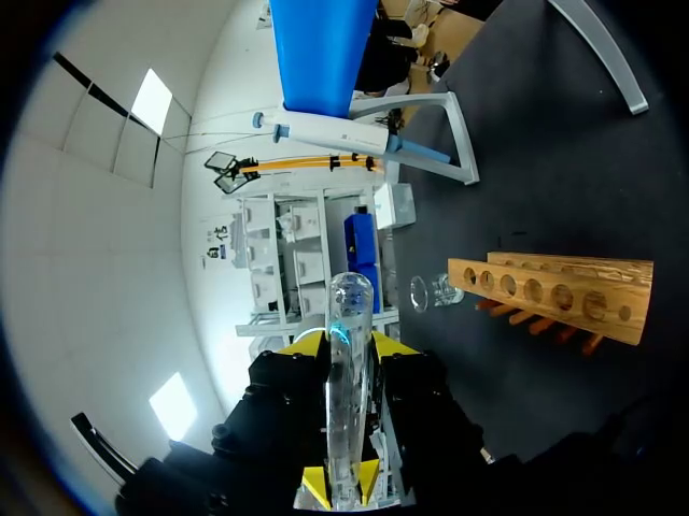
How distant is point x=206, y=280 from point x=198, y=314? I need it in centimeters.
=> 44.8 cm.
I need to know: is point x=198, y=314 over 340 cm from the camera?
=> No.
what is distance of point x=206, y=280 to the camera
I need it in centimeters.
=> 218.9 cm.
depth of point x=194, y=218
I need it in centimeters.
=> 215.4 cm.
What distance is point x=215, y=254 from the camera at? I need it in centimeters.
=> 220.2 cm.
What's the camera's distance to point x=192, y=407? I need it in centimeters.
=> 157.0 cm.
